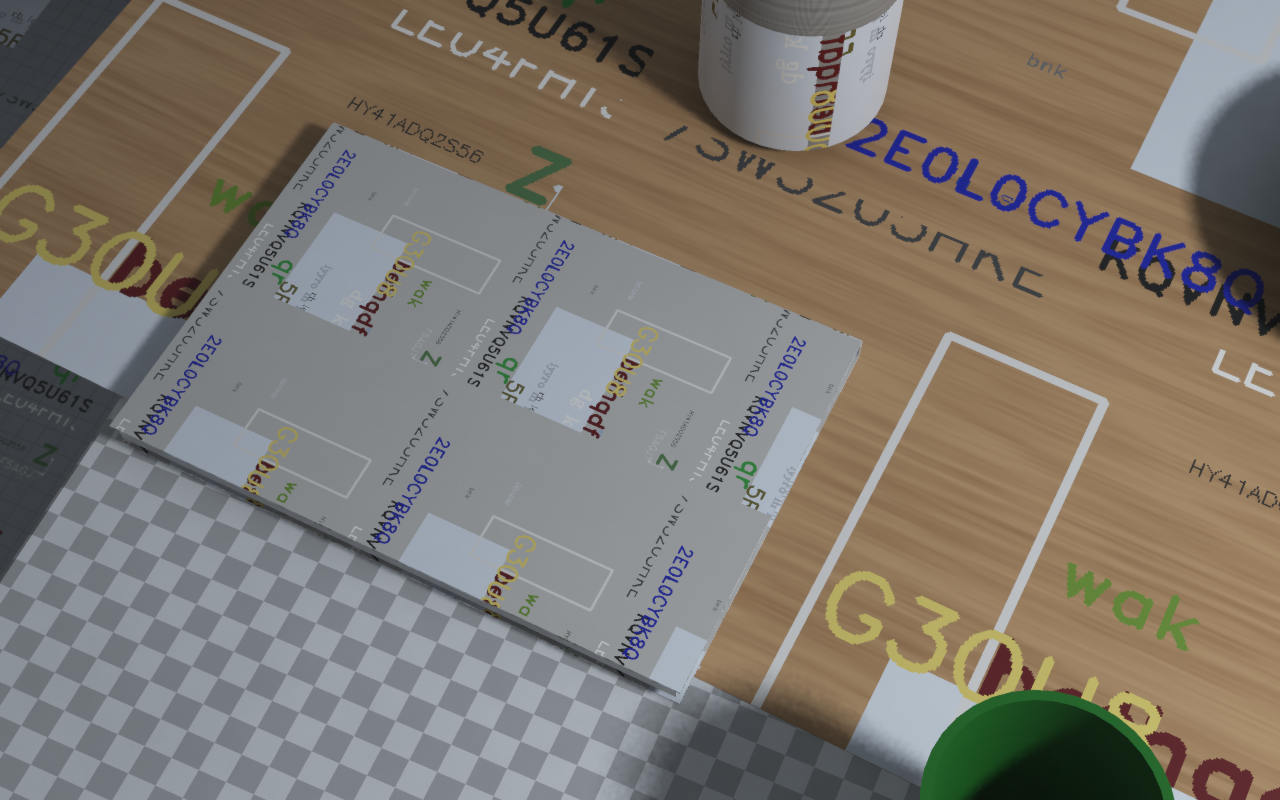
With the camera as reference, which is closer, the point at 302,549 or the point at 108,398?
the point at 302,549

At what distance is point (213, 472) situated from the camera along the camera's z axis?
64.0 centimetres

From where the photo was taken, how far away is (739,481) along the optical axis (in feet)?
2.100

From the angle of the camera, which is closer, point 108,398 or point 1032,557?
point 1032,557

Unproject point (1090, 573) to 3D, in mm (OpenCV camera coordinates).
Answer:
(151, 58, 635)

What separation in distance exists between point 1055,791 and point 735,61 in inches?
11.17

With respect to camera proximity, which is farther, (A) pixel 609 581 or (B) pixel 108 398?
(B) pixel 108 398

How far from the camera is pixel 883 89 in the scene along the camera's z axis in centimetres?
71.8

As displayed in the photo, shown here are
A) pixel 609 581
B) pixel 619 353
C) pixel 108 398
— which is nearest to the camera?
pixel 609 581

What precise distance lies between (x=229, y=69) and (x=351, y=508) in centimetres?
20.8

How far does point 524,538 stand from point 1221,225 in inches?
11.39

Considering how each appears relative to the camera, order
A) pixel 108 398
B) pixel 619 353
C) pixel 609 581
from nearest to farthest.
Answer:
pixel 609 581
pixel 619 353
pixel 108 398

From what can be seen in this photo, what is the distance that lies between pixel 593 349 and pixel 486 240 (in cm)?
6.1

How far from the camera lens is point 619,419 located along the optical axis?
65.2cm

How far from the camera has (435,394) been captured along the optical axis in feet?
2.153

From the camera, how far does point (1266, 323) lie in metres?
0.687

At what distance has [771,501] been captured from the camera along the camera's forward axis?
0.636 meters

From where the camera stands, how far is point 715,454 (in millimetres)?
645

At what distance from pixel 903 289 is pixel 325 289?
20.9 centimetres

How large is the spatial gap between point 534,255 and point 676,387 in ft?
0.246

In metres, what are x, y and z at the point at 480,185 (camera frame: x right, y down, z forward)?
(-0.059, -0.079, 0.702)

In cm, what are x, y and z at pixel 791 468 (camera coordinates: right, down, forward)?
(5.1, 2.3, 64.3)

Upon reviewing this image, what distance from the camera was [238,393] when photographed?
656 millimetres
